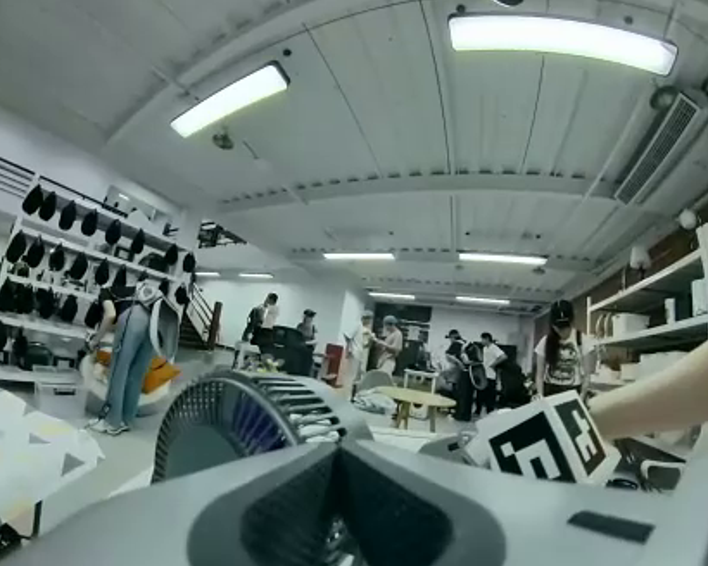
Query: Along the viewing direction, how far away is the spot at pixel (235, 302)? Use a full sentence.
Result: Relative to the camera, the spot at pixel (235, 302) sits at a depth of 523 cm.
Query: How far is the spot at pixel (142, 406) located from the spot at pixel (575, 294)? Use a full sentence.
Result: The actual distance between the spot at pixel (142, 406) and the spot at pixel (575, 294) is close to 665 cm.
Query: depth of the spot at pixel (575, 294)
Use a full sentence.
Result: The spot at pixel (575, 294) appears at a camera distance of 419 cm.
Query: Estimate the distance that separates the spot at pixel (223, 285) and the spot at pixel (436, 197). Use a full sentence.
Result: Measured in 3D, the distance from the spot at pixel (223, 285) to the spot at pixel (436, 197) is 467 cm.
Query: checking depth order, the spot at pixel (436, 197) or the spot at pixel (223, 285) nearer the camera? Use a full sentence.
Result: Between the spot at pixel (436, 197) and the spot at pixel (223, 285), the one closer to the camera is the spot at pixel (436, 197).
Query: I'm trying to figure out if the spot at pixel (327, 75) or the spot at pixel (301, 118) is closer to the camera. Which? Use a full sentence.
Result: Of the spot at pixel (327, 75) and the spot at pixel (301, 118), nearest the camera position is the spot at pixel (327, 75).
